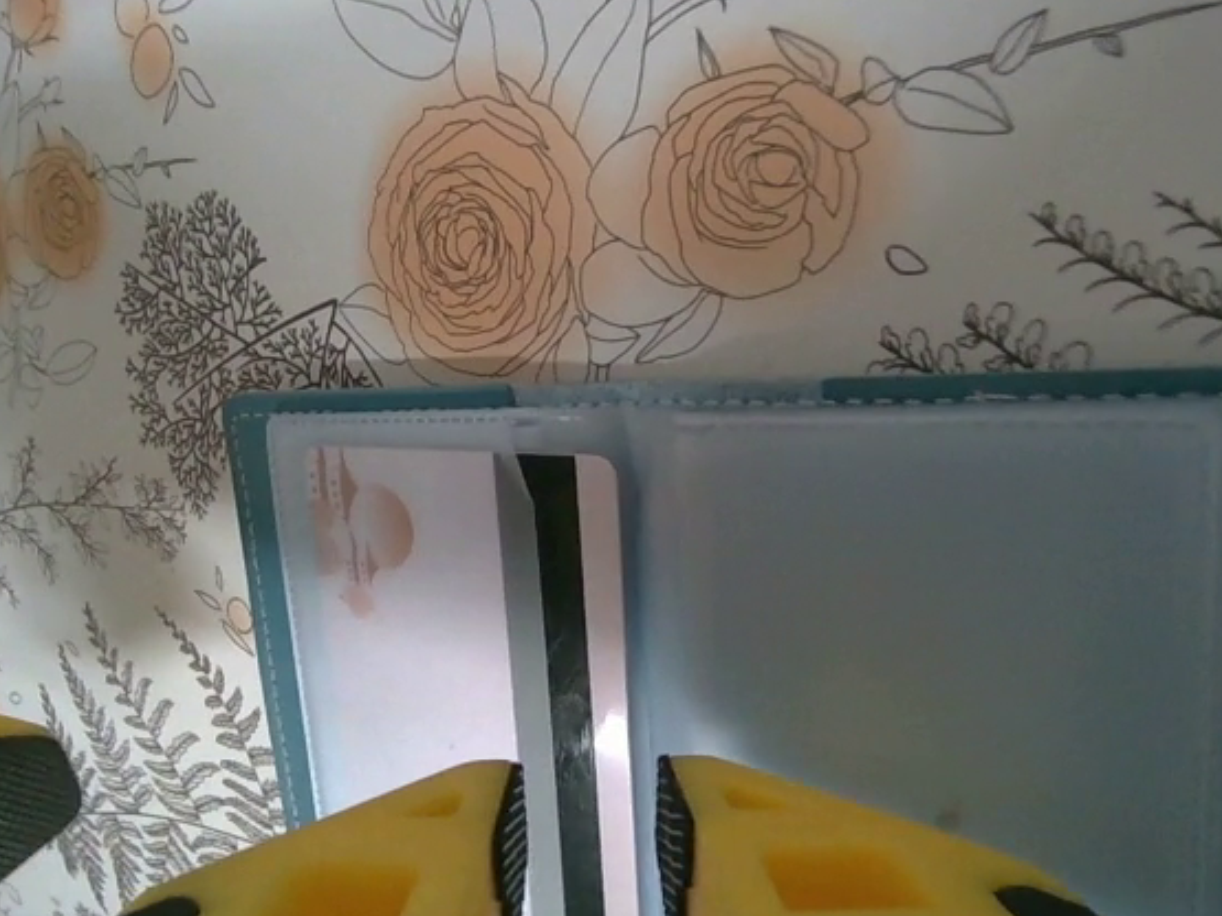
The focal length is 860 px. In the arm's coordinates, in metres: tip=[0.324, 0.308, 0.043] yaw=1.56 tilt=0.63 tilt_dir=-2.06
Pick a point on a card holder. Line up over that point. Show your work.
Card holder: pixel (983, 617)
Where the gripper would land: (674, 725)
Gap right in the picture: about 0.035 m
Gap up in the picture: about 0.019 m
Picture right, in the arm's axes = (cos(yaw), sin(yaw)) = (cos(1.56), sin(1.56)) = (0.011, 1.000)
Picture up, in the arm's axes = (-sin(yaw), cos(yaw)) = (-1.000, 0.011)
Move = gap right * picture right + gap up * picture up = 0.035 * (0.011, 1.000) + 0.019 * (-1.000, 0.011) = (-0.019, 0.035) m
Target = tip + move = (0.324, 0.308) + (-0.019, 0.035) = (0.305, 0.343) m
Length of the move = sqrt((-0.019)^2 + 0.035^2) = 0.040 m
Lined up to begin with (within 0.02 m)? 0.040 >= 0.02, so no
